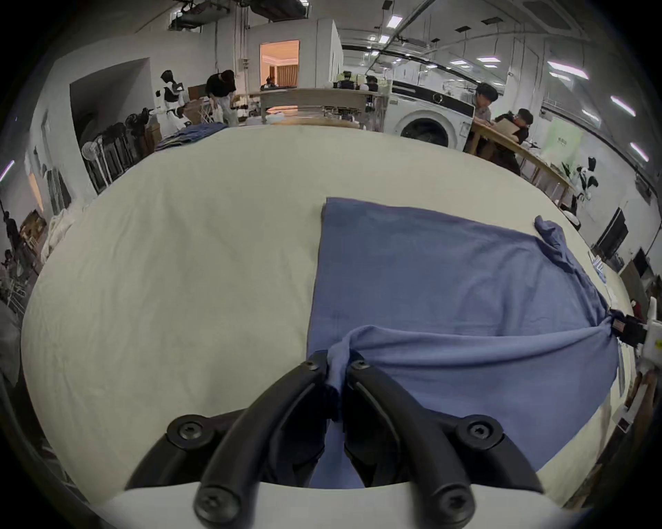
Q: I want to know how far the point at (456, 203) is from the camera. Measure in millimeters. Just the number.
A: 291
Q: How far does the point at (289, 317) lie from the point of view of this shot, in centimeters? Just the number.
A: 14.3
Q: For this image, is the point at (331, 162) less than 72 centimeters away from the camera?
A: Yes
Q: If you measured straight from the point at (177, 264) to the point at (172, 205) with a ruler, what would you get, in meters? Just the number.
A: 0.148
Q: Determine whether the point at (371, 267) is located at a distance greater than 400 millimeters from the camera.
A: No
